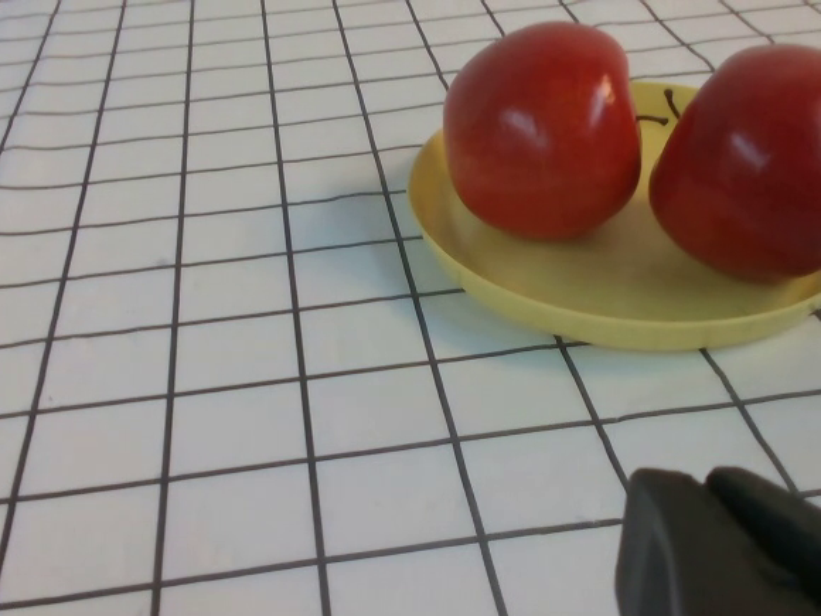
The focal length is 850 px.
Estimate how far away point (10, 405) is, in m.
0.310
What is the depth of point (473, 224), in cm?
36.8
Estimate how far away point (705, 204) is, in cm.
30.4
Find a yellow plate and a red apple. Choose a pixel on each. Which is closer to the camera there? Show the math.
Yellow plate: at (620, 286), depth ≈ 33.4 cm
Red apple: at (738, 173), depth ≈ 29.2 cm
Comparison: 29.2 < 33.4
Answer: red apple
